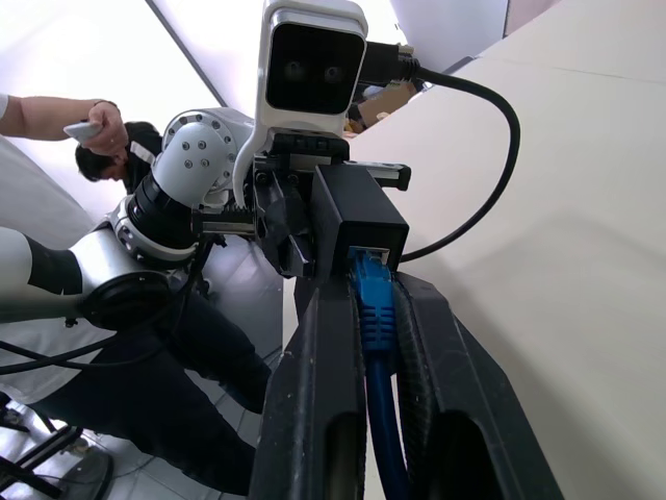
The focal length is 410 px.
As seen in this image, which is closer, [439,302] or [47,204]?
[439,302]

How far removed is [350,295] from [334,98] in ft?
0.389

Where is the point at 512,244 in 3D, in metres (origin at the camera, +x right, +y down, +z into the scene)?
(0.133, -0.004, 0.295)

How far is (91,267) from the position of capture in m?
0.298

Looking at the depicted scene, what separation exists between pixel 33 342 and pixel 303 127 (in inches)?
24.11

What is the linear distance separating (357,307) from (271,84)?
0.115m

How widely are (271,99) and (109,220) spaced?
0.669 feet

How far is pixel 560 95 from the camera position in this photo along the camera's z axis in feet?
1.339

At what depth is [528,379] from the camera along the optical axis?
0.217 metres

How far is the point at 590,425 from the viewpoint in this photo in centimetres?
18.6

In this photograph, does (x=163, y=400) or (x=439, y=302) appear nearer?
(x=439, y=302)

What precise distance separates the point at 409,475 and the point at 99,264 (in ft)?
0.966

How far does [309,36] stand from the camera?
0.496ft

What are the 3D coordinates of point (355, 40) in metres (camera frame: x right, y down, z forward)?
(0.011, -0.080, 0.155)

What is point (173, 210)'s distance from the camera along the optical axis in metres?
0.287

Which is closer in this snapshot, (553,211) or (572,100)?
(553,211)

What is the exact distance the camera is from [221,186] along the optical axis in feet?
0.920

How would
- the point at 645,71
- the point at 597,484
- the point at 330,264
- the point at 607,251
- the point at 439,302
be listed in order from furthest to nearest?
the point at 645,71 > the point at 607,251 > the point at 597,484 > the point at 330,264 > the point at 439,302

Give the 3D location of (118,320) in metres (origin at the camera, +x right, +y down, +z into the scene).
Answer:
(-0.162, 0.055, 0.315)

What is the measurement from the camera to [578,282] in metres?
0.243

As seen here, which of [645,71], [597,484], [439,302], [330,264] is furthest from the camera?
[645,71]

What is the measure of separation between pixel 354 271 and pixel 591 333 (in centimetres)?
17.4

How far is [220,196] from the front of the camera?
28.9 cm
